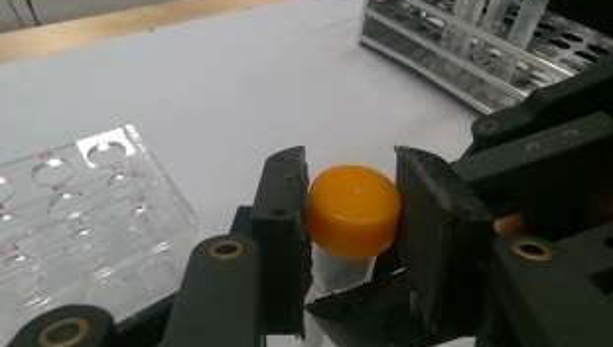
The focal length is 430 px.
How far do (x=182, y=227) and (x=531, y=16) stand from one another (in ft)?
0.985

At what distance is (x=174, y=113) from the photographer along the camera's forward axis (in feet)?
1.131

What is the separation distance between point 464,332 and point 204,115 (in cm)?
30.0

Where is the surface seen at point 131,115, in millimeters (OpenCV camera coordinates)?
(-138, -46, 337)

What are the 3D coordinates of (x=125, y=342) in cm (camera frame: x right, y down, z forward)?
(-2.8, 2.6, 6.5)

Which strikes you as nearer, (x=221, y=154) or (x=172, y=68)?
(x=221, y=154)

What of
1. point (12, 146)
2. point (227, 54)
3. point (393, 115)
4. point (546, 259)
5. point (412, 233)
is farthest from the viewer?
point (227, 54)

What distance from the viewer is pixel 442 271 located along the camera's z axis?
0.076 m

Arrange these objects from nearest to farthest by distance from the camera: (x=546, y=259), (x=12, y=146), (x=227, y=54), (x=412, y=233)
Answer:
(x=546, y=259) → (x=412, y=233) → (x=12, y=146) → (x=227, y=54)

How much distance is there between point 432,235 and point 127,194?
0.149 m

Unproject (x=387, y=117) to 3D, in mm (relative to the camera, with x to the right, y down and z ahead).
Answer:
(70, -49, 372)

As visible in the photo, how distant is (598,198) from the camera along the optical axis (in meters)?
0.126

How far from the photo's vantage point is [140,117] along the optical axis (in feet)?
1.107

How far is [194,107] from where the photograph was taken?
353 mm

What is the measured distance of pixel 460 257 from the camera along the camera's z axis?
2.95 inches

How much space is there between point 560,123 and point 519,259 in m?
0.087

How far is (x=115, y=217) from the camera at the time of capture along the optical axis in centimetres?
17.9

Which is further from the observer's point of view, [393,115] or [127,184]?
[393,115]

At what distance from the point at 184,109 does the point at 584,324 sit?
33.4 centimetres

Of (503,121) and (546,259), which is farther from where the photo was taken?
(503,121)

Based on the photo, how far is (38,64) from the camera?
0.376 m

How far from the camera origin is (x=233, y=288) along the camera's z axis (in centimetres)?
6.1

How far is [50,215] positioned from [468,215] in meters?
0.167
